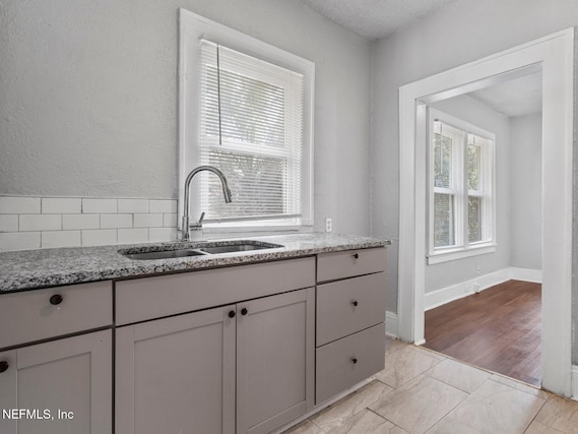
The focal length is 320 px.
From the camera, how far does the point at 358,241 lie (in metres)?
1.93

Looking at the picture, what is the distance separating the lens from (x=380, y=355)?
2.04 meters

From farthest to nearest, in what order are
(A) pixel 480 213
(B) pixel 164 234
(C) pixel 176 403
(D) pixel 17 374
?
1. (A) pixel 480 213
2. (B) pixel 164 234
3. (C) pixel 176 403
4. (D) pixel 17 374

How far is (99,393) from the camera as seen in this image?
1031 millimetres

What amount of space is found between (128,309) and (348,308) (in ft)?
3.92

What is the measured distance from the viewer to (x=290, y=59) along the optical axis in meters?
2.36

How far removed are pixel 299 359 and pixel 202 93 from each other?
63.9 inches

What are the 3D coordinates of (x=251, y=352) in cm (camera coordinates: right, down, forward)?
(-17, 61, 142)

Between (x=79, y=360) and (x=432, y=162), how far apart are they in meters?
3.69

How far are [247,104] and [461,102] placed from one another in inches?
131

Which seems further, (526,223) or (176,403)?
(526,223)

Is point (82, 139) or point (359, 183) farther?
point (359, 183)

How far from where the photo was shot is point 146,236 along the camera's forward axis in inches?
68.5

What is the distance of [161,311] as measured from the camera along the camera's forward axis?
116 cm

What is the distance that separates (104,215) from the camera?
1.61m

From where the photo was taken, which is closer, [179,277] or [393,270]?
[179,277]

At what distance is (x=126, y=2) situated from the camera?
166 cm

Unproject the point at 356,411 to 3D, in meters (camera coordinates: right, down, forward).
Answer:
(0.37, 1.08, 1.77)

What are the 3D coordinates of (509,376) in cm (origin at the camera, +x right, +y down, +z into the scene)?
(149, 108, 215)

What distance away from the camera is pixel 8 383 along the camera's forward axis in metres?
0.89

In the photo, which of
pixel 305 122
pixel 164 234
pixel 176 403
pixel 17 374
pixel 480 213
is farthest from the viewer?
pixel 480 213

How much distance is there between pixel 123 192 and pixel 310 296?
1.13 metres

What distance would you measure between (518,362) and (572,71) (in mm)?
1991
